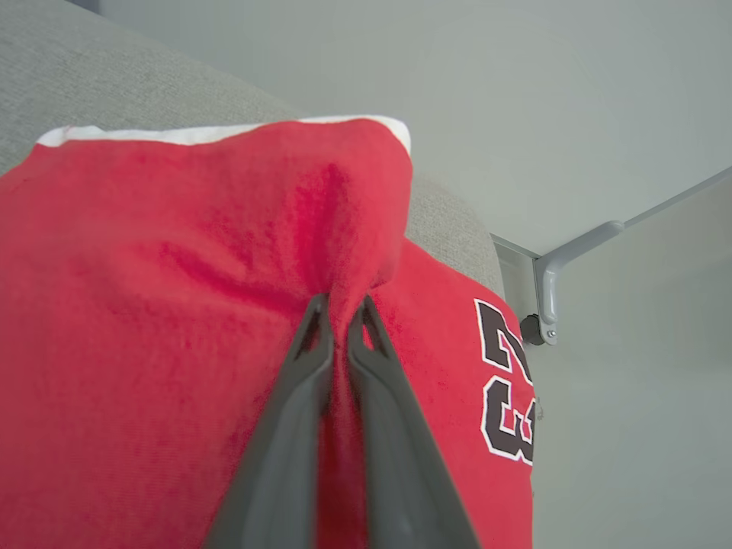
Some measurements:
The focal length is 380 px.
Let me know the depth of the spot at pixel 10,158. 16.0 cm.
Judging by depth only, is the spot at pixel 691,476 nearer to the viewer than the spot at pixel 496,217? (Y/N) N.
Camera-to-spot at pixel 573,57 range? 51.0 cm.
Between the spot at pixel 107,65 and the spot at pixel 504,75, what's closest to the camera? The spot at pixel 107,65.
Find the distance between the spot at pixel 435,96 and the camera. 56.7 cm.
